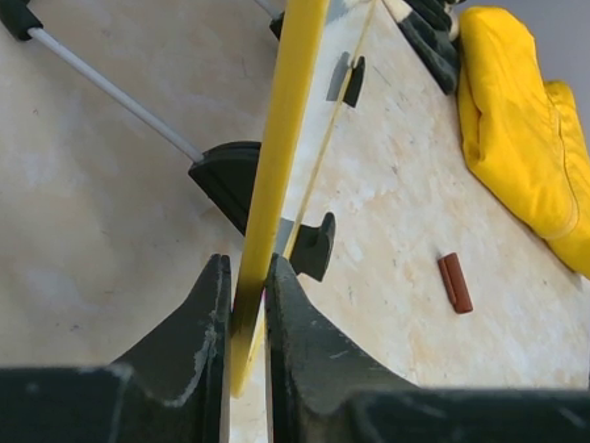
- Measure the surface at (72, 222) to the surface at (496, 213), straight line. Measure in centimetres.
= 43.6
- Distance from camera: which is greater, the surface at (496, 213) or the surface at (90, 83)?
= surface at (496, 213)
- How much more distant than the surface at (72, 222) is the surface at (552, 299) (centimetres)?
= 36.3
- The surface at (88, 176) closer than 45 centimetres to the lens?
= Yes.
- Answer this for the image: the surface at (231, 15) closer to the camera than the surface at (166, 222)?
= No.
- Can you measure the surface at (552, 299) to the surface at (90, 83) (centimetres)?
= 48.2
